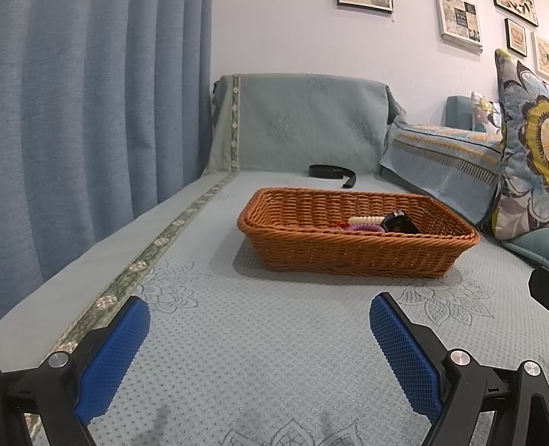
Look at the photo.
distance from camera to the sofa seat at (261,360) - 20.5 centimetres
camera depth of pixel (402,107) - 132.2 centimetres
pixel (457,69) to the sofa seat at (261,360) dist - 174.7 centimetres
proximity winner pixel (439,186) vs pixel (457,69) - pixel (439,186)
